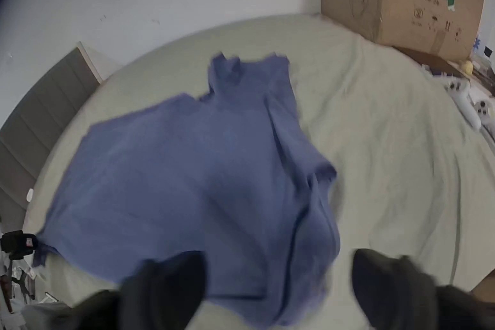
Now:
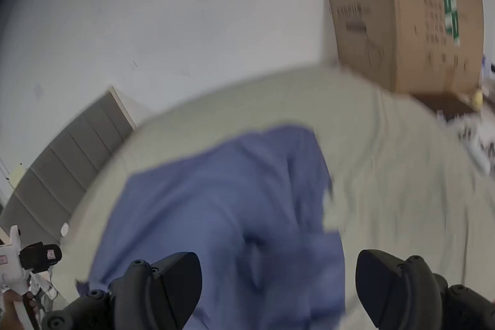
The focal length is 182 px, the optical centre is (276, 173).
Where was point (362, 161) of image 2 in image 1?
[330, 88]
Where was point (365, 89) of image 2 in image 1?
[345, 34]
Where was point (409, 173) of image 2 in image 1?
[387, 106]
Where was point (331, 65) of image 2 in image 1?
[311, 15]
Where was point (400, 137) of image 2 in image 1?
[378, 74]
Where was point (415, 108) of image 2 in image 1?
[398, 56]
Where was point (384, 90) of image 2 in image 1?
[365, 38]
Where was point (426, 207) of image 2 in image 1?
[408, 143]
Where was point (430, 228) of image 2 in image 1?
[414, 167]
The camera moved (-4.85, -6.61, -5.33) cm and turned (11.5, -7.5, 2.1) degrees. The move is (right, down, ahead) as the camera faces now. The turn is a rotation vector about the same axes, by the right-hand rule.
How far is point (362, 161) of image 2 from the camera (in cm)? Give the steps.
Same point in image 1: (330, 88)
Lens distortion: too large to triangulate
Depth by eye ≈ 33.7 cm
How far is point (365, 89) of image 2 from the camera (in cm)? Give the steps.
Same point in image 1: (345, 34)
Lens distortion: too large to triangulate
Depth by eye ≈ 56.3 cm
